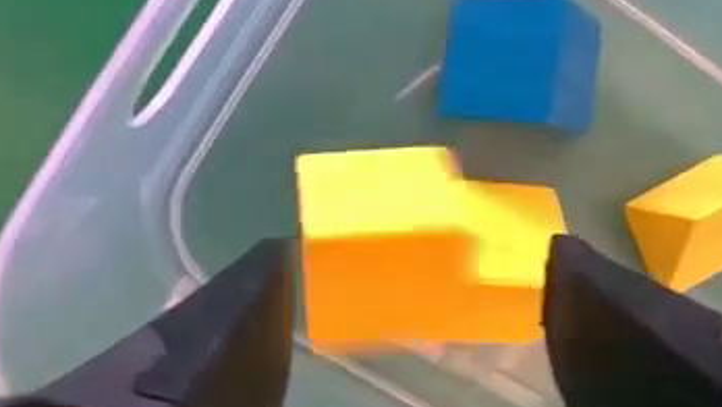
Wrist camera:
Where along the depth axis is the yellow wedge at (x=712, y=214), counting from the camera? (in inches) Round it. It's roughly 6 in from the lens.
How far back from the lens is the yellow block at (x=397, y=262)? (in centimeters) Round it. Roughly 13 cm from the viewpoint.
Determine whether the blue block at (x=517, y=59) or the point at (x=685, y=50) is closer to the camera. The blue block at (x=517, y=59) is the nearer one.
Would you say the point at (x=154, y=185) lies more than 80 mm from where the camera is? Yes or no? Yes
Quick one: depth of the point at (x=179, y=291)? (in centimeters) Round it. That's 17 cm.
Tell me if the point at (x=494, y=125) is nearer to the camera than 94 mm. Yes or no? No
